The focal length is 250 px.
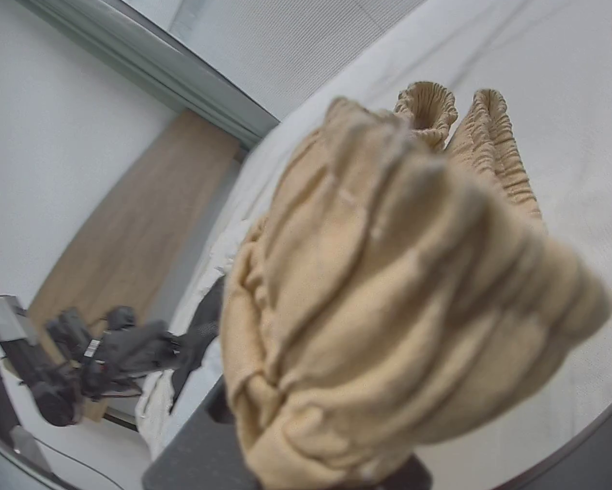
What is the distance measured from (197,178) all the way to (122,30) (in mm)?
897

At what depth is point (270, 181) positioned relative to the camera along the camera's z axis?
813 millimetres

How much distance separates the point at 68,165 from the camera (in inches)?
30.46

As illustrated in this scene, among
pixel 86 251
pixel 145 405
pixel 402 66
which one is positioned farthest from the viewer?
pixel 86 251

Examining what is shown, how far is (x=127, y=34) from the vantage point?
0.784 meters

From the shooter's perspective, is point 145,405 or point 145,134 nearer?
point 145,405

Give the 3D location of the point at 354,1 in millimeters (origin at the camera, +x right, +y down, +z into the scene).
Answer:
(233, -1004, 743)

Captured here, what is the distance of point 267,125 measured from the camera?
1273mm

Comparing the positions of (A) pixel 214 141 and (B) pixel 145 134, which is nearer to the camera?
(B) pixel 145 134

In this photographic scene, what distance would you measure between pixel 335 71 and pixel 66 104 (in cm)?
137.8

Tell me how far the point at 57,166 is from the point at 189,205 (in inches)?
25.09

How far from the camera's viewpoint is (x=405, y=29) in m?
0.603

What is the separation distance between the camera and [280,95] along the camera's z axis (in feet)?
3.897

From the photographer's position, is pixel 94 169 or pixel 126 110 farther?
pixel 126 110

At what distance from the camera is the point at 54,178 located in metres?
0.723

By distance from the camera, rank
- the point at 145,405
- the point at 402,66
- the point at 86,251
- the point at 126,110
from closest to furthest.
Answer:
the point at 402,66 < the point at 145,405 < the point at 86,251 < the point at 126,110

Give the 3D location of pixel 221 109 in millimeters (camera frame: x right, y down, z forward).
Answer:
(-456, -715, 1169)

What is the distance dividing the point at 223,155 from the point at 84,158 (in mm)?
717

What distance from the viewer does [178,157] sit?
109.6 cm

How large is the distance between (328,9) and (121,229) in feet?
4.234

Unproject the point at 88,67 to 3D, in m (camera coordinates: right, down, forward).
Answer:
(-1.222, -0.939, 0.862)

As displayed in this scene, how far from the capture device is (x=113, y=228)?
32.69 inches

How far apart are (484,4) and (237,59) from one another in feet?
3.759
